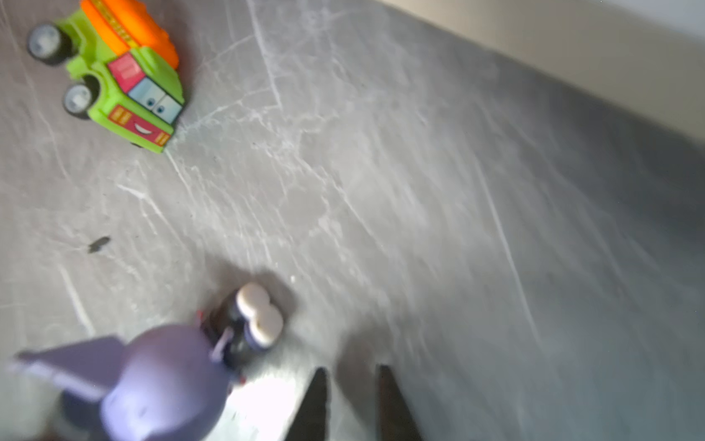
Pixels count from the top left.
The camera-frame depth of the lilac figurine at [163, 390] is 8 centimetres.
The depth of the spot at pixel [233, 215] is 11 centimetres.
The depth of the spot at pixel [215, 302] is 11 centimetres.
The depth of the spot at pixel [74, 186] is 12 centimetres.
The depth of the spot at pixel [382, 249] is 11 centimetres.
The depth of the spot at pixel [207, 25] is 12 centimetres.
